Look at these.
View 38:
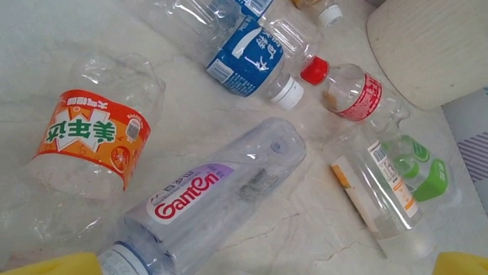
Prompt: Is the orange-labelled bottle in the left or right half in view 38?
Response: left

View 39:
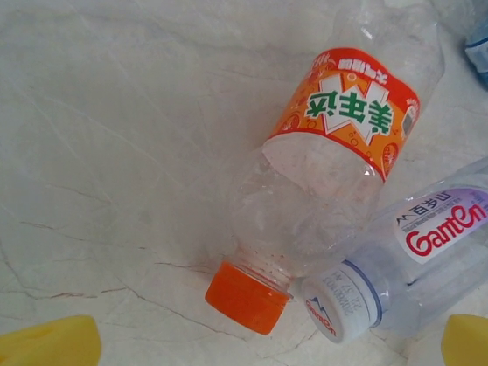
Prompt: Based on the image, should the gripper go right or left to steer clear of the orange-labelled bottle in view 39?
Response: left

